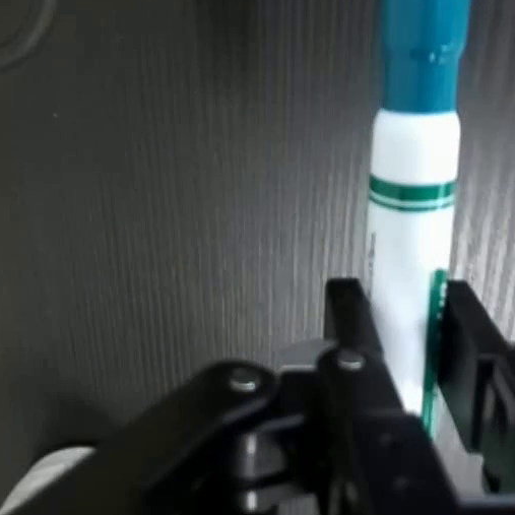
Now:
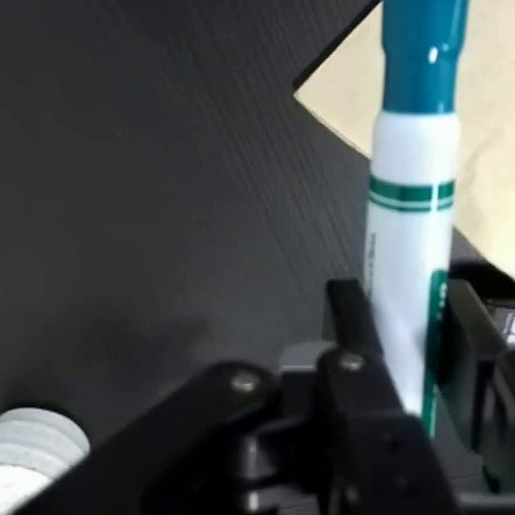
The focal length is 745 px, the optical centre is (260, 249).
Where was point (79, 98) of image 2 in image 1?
hidden
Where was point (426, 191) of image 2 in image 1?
moved
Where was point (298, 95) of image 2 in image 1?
out of view
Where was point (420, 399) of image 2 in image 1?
moved
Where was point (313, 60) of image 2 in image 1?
out of view
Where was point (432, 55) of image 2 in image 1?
moved
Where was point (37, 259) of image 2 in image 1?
[246, 263]
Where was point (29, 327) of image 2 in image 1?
[175, 346]
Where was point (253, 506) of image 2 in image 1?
on the gripper
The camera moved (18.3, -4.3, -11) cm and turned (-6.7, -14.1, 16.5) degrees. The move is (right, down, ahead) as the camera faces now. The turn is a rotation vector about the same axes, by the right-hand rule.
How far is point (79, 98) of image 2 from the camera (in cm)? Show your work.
Same point in image 1: hidden, so can't triangulate
Estimated depth ≈ 34.1 cm
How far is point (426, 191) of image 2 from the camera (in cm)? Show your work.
Same point in image 1: it moved, so can't triangulate
Estimated depth ≈ 14.6 cm
